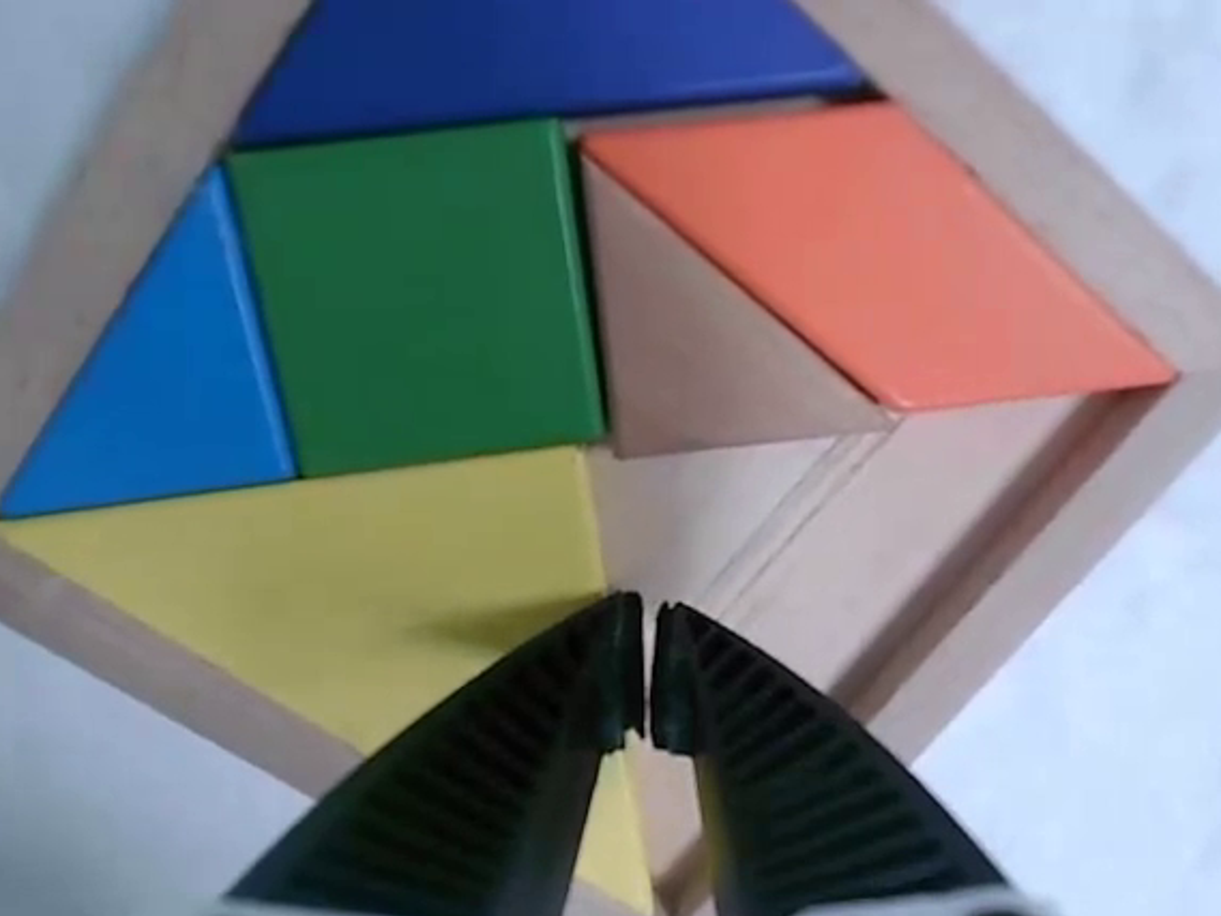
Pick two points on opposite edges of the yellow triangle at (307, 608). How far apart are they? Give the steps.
Real size ≈ 3.3 cm
Opposite edges: (290, 484), (324, 729)
Size in pixels = sqrt((324 - 290)^2 + (729 - 484)^2) = 247 px
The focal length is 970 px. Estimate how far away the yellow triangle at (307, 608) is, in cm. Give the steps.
Depth = focal length * real size / size in pixels = 970 * 3.3 / 247 = 13.0 cm
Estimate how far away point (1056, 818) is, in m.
0.149
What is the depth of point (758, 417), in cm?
11.9
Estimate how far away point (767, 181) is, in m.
0.110
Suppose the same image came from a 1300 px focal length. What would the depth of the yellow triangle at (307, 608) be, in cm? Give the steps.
Depth = focal length * real size / size in pixels = 1300 * 3.3 / 247 = 17.4 cm
